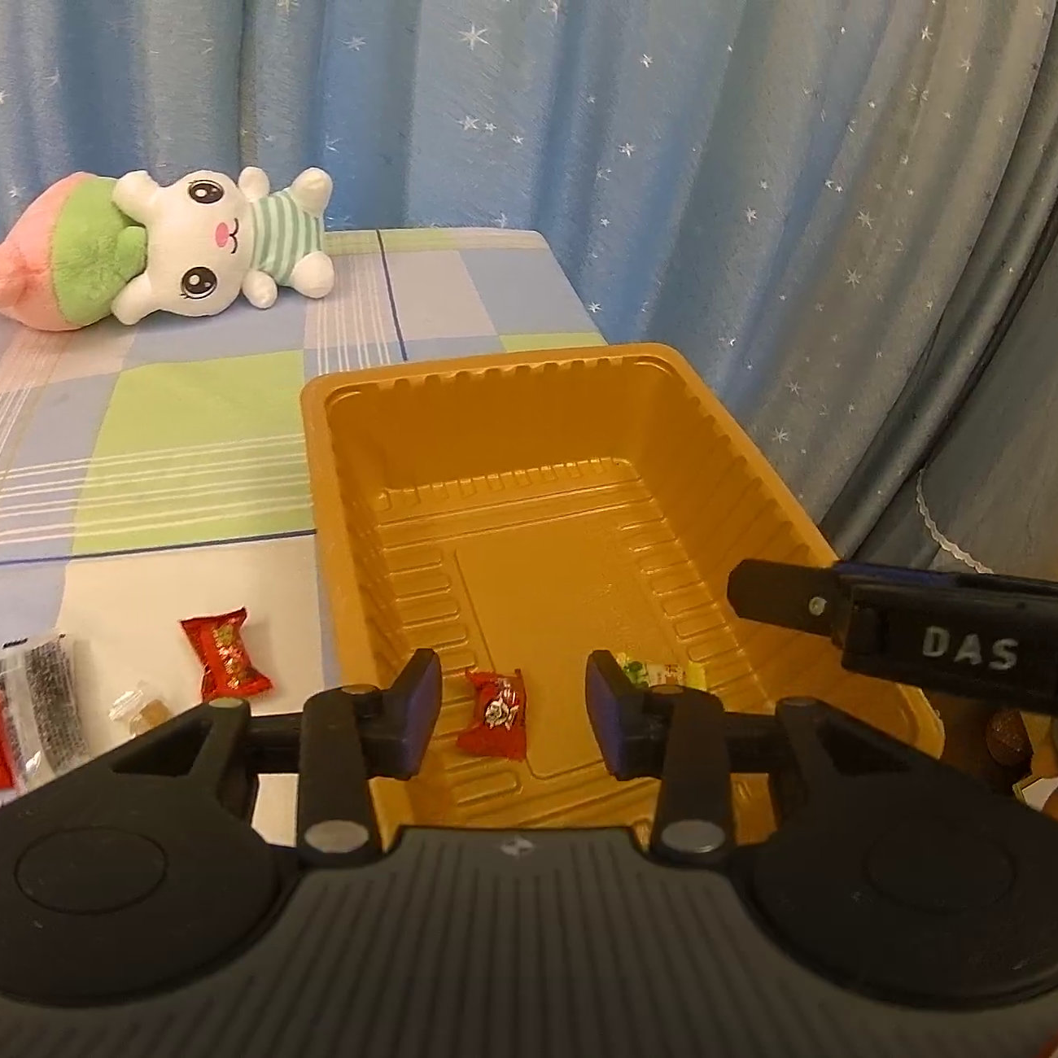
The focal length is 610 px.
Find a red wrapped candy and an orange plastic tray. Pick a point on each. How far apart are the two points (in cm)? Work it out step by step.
Red wrapped candy: at (496, 714), depth ≈ 24.0 cm
Orange plastic tray: at (522, 382), depth ≈ 32.4 cm
Offset in the image plane ≈ 15.4 cm
Depth offset = 32.4 - 24.0 = 8.4 cm
Distance = sqrt(offset in the image plane^2 + depth offset^2) = sqrt(15.4^2 + 8.4^2) = 17.5 cm
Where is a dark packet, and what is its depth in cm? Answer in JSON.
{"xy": [40, 708], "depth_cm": 19.9}
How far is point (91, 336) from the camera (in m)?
0.41
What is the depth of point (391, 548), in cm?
30.8
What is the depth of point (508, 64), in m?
0.51
